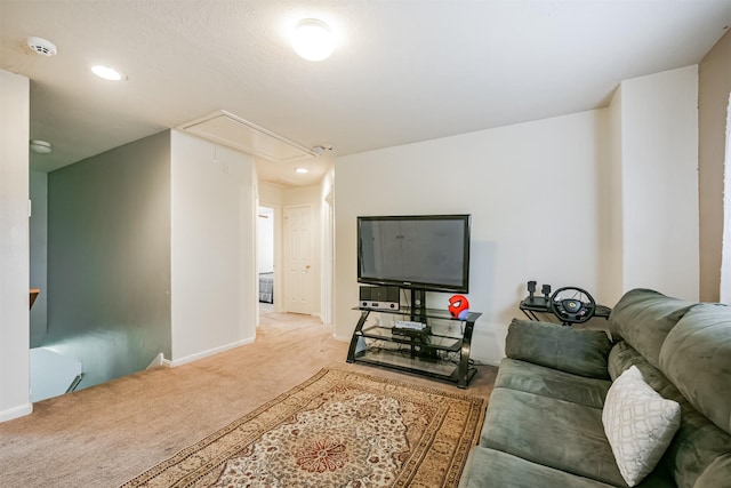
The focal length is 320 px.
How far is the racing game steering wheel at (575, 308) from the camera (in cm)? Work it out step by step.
Endpoints: (548, 304), (596, 304)
True size ≈ 37.0 cm
Size in the image = 596 - 548 = 48 px
Distance from the camera = focal length × true size / size in the image = 320 × 37.0 / 48 = 246.7 cm
